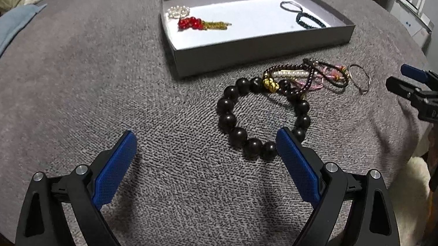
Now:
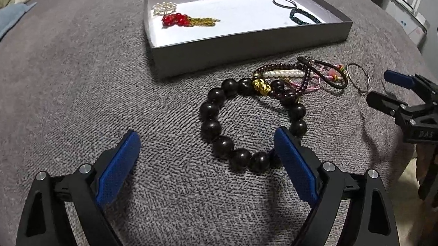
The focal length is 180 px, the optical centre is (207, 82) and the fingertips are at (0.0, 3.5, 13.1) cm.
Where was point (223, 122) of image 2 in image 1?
[237, 115]
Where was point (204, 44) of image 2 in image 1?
[220, 47]
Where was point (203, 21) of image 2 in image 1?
[215, 24]
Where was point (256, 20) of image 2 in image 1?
[264, 24]
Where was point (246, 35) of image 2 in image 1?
[256, 39]
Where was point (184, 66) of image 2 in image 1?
[200, 67]
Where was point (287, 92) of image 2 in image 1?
[292, 89]
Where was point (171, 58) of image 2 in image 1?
[191, 59]
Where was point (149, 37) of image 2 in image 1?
[169, 39]
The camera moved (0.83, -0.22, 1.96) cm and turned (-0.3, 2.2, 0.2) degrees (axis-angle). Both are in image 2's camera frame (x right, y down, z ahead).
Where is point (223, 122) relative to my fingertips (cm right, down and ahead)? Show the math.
Match in image 1: (237, 115)
Lens distortion: small
Corrected for the turn = (237, 115) rotated by (0.3, -2.2, -0.2) degrees = (230, 114)
Shift in y = 114 - 122 = -8 px, too small to triangulate
Depth by eye ≈ 13.2 cm
Right of the camera = (x - centre x) * depth / focal length = (223 - 207) * 13.2 / 180 = 1.2 cm
Down from the camera = (y - centre y) * depth / focal length = (122 - 82) * 13.2 / 180 = 2.9 cm
From the fingertips = (right, down, depth) - fingertips = (1.2, 2.9, 13.2) - (0.0, 3.5, 13.1) = (1.2, -0.6, 0.1) cm
Between the fingers? yes
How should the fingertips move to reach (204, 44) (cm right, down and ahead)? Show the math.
Match in image 1: (220, 47)
Lens distortion: small
Corrected for the turn = (220, 47) rotated by (0.3, -2.2, -0.2) degrees = (213, 46)
Shift in x = 213 - 204 = 9 px, too small to triangulate
Depth by eye ≈ 15.1 cm
Right of the camera = (x - centre x) * depth / focal length = (204 - 207) * 15.1 / 180 = -0.3 cm
Down from the camera = (y - centre y) * depth / focal length = (44 - 82) * 15.1 / 180 = -3.2 cm
From the fingertips = (right, down, depth) - fingertips = (-0.3, -3.2, 15.1) - (0.0, 3.5, 13.1) = (-0.3, -6.7, 2.0) cm
Between the fingers? no
